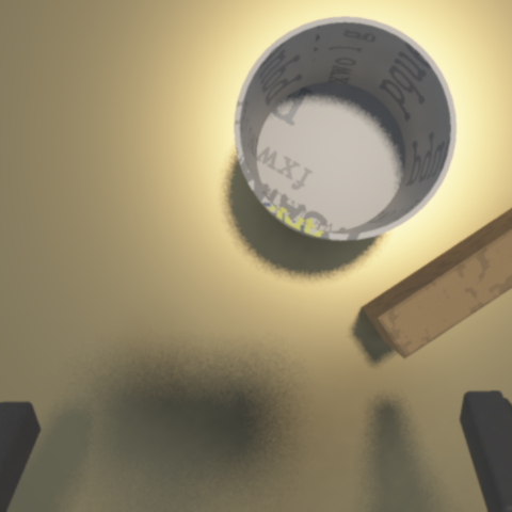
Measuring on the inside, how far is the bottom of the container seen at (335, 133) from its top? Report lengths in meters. 0.042
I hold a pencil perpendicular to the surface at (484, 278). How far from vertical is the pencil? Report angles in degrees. 0
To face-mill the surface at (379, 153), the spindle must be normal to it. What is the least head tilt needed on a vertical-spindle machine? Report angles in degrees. 0
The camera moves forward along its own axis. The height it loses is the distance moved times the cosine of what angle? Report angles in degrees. 2
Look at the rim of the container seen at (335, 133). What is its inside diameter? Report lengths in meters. 0.049
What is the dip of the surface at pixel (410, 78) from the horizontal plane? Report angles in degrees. 88
